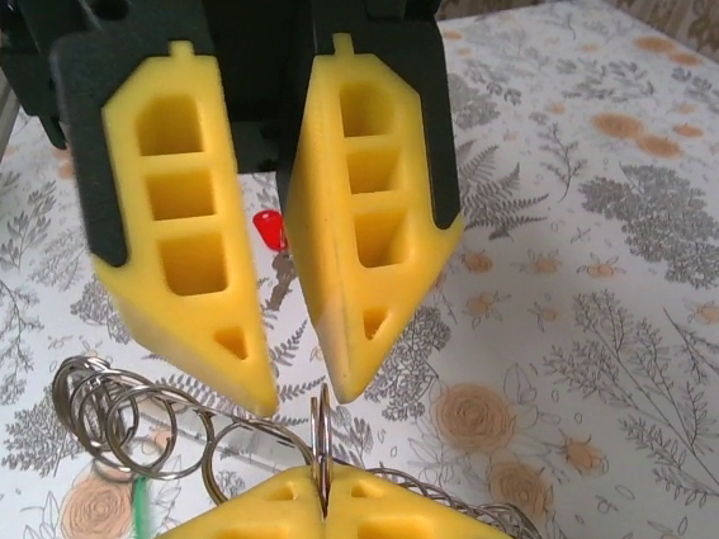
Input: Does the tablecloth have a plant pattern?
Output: Yes, it does.
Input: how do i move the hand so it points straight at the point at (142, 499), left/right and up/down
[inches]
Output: left: 3.4, down: 4.7
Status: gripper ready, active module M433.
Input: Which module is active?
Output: Module M433
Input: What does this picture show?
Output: Yellow gripper fingers with black mounts are above a metal ring held by another pair of yellow tips, with more rings and a key with a red tag on a floral tablecloth.
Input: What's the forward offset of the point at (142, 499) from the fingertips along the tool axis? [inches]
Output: 4.4
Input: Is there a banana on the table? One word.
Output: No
